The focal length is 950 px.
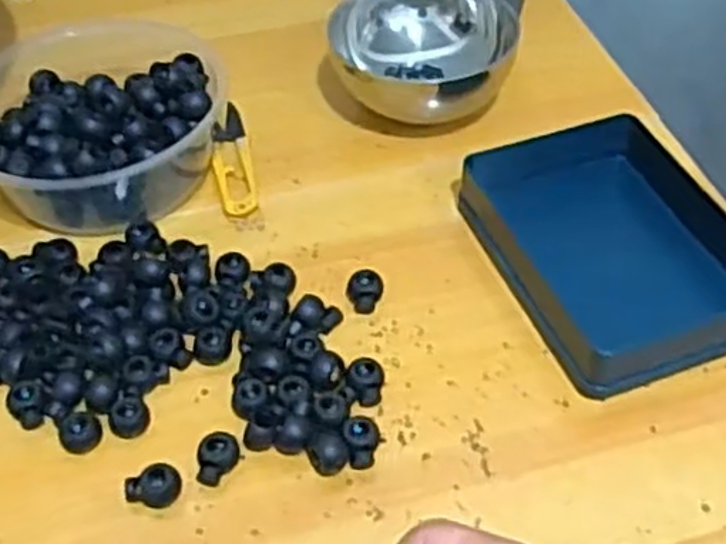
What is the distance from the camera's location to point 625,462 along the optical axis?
410mm

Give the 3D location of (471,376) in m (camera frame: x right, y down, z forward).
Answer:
(0.051, 0.048, 0.445)

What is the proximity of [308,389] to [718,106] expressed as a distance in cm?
72.9

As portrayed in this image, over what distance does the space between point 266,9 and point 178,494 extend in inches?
14.89

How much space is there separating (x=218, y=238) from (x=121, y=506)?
15.4 cm

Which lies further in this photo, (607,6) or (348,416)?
(607,6)

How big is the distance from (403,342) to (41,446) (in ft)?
0.55

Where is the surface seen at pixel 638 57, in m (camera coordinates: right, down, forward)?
(0.268, -0.208, 0.912)

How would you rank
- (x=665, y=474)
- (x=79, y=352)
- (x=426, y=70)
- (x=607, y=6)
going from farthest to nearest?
1. (x=607, y=6)
2. (x=426, y=70)
3. (x=79, y=352)
4. (x=665, y=474)

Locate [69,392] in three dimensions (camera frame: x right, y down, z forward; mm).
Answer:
(-132, 54, 436)

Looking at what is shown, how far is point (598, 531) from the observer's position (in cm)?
38.9

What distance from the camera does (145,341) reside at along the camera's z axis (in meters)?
0.45

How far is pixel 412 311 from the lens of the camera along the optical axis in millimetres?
473

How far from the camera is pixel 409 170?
21.43 inches

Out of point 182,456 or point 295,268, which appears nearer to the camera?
point 182,456

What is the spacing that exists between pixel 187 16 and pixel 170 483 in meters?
0.36

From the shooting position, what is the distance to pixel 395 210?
52.3 cm

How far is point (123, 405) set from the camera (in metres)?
0.43

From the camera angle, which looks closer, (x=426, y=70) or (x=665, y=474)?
(x=665, y=474)

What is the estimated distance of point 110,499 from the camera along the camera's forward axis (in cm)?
40.9

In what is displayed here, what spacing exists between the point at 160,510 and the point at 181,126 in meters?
0.20

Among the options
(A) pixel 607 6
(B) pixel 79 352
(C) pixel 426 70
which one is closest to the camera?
(B) pixel 79 352

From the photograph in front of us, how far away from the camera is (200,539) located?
39.5cm
